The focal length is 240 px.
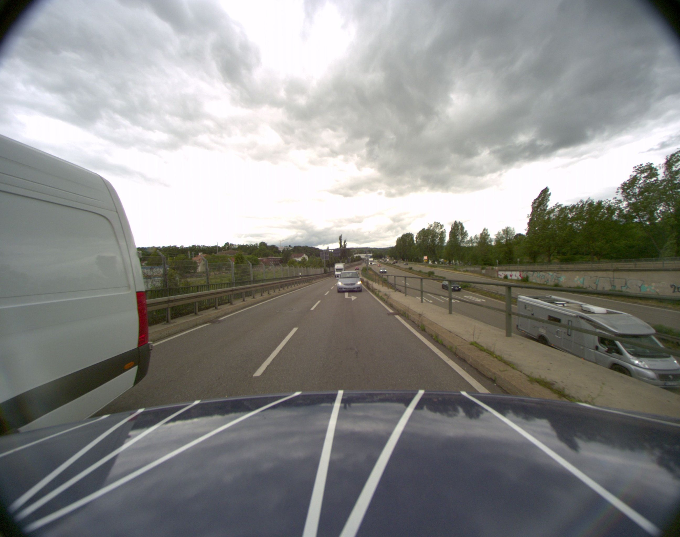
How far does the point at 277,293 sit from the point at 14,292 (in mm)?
16367

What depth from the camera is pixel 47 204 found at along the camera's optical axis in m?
1.91

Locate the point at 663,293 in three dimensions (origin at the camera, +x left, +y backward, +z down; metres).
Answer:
(-34.96, -25.90, 2.40)

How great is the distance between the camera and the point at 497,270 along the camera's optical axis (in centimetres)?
5545

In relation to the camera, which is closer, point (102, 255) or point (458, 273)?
point (102, 255)

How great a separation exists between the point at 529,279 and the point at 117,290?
57.4m

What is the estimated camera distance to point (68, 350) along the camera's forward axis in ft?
6.20

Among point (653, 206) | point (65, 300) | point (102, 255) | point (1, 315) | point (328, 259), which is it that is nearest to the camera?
point (1, 315)

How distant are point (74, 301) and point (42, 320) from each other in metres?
0.25

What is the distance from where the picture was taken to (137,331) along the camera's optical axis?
8.26 feet

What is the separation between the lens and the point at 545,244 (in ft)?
160

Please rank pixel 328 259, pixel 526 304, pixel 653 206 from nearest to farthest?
pixel 526 304
pixel 653 206
pixel 328 259

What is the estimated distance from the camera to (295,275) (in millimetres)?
28100

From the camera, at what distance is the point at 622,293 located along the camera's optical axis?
96.9 feet

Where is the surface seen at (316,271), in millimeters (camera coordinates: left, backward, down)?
(4681, -44758, 97)

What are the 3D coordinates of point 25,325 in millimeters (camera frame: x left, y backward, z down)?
(2185, -1649, 373)

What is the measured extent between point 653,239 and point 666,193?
736 centimetres

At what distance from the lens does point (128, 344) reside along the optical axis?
2389mm

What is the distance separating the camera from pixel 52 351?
178 cm

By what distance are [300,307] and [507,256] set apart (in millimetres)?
81049

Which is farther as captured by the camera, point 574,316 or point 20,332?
point 574,316

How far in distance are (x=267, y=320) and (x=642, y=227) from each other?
56891 millimetres

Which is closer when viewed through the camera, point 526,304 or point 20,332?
point 20,332
